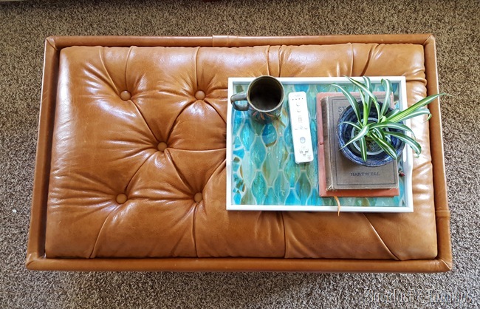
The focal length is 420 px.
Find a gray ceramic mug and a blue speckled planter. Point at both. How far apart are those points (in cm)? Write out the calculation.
Gray ceramic mug: pixel (261, 99), depth ~ 85.5 cm
Blue speckled planter: pixel (350, 148), depth ~ 79.7 cm
Gap across the image ~ 19.1 cm
Depth gap = 85.5 - 79.7 = 5.8 cm
Straight-line distance = sqrt(gap across the image**2 + depth gap**2) = sqrt(19.1**2 + 5.8**2) = 20.0 cm
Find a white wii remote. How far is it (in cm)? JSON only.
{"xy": [300, 127], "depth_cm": 86.8}
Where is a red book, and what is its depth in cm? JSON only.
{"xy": [329, 168], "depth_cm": 82.5}
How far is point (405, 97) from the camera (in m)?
0.89
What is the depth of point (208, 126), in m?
0.91
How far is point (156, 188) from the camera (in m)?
0.89
